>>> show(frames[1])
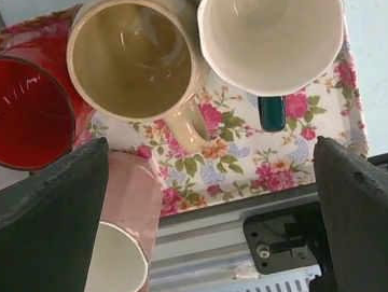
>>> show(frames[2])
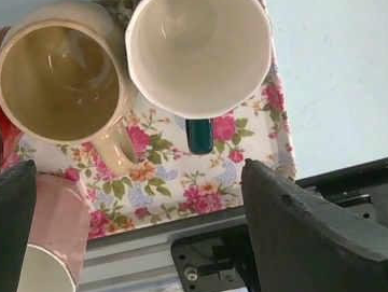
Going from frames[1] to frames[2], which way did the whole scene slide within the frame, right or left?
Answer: left
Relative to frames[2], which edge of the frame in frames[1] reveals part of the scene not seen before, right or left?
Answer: left
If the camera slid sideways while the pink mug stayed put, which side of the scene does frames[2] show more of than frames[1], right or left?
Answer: right
